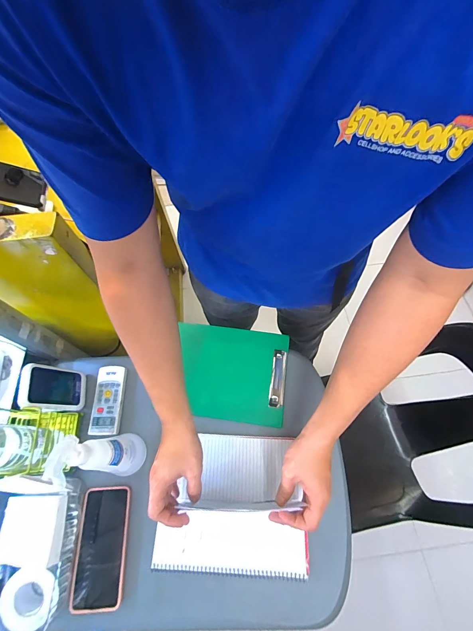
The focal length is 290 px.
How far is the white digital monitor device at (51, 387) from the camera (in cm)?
54.8
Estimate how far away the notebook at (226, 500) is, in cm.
50.9
